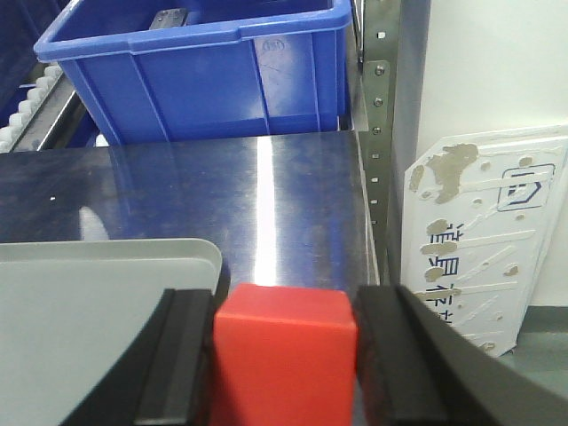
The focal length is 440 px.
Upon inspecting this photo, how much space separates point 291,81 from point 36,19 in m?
0.55

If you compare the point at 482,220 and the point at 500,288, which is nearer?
the point at 482,220

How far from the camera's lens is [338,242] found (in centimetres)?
39.1

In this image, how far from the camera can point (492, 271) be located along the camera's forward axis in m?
0.96

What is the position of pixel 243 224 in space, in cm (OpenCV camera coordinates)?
(-3.9, 2.5, 42.5)

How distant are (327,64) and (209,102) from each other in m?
0.14

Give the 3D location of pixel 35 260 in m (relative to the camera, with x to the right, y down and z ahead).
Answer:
(-0.232, 0.058, 0.419)

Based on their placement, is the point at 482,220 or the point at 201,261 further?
the point at 482,220

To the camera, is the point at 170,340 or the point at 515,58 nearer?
the point at 170,340

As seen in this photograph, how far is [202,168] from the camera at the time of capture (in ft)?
1.68

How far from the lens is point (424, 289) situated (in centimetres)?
99.1

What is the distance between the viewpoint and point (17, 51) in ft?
2.41

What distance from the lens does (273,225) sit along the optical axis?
0.42 metres

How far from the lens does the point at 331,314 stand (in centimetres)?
10.5

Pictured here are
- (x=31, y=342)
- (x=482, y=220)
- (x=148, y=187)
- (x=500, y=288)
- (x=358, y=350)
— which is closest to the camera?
(x=358, y=350)

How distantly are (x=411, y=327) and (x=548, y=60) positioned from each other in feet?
2.42

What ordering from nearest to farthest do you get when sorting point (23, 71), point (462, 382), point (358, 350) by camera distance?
1. point (462, 382)
2. point (358, 350)
3. point (23, 71)

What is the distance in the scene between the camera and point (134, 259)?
403 mm

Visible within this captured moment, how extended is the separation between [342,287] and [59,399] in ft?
0.71

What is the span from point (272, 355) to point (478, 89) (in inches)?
28.35

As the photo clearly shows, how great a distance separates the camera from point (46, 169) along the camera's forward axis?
560 millimetres

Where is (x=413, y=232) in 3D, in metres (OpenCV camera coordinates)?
(0.261, 0.068, 0.894)

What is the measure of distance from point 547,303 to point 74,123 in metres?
1.11
